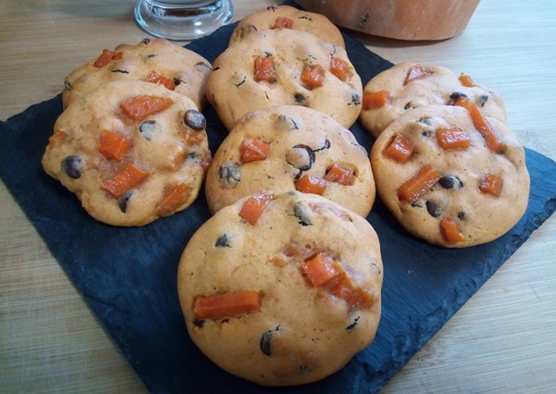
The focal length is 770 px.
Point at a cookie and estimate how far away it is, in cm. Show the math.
Position in the image: (281, 287)
Endpoints: (179, 301), (381, 271)
Span in pixels = √((381 - 179)² + (301 - 271)²) = 204 px
Actual span ≈ 7.3 cm
Depth = focal length × actual span / span in pixels = 770 × 7.3 / 204 = 27.6 cm
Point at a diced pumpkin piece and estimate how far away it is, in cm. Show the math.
Position in the image: (226, 305)
Endpoints: (193, 310), (260, 300)
Span in pixels = √((260 - 193)² + (310 - 300)²) = 68 px
Actual span ≈ 2.4 cm
Depth = focal length × actual span / span in pixels = 770 × 2.4 / 68 = 27.2 cm
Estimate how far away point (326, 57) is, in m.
0.364
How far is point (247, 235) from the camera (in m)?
0.285
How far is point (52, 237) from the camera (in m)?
0.323
